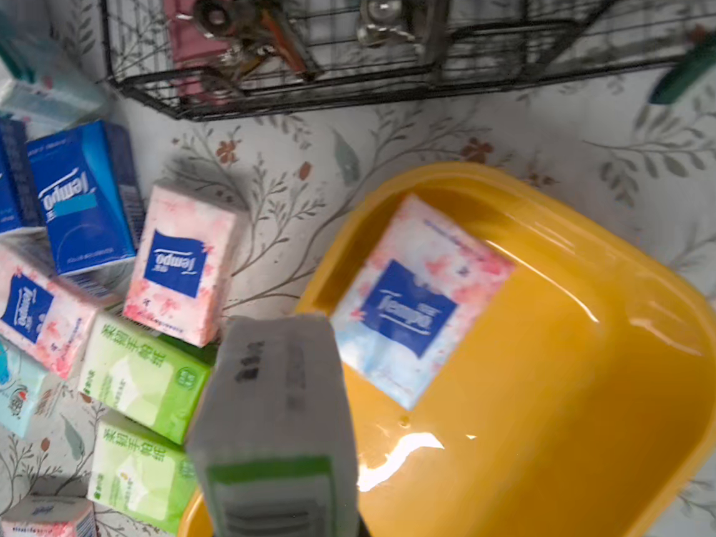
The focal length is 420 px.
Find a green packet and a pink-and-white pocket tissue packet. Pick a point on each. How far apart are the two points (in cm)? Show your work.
Green packet: at (147, 372), depth ≈ 24.7 cm
Pink-and-white pocket tissue packet: at (192, 229), depth ≈ 23.1 cm
Offset across the image ≈ 8.2 cm
Depth offset = 24.7 - 23.1 = 1.6 cm
Total distance = √(offset across the image² + depth offset²) = √(8.2² + 1.6²) = 8.4 cm
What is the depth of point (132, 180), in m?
0.252
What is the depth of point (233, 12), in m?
0.198
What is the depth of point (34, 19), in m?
0.246
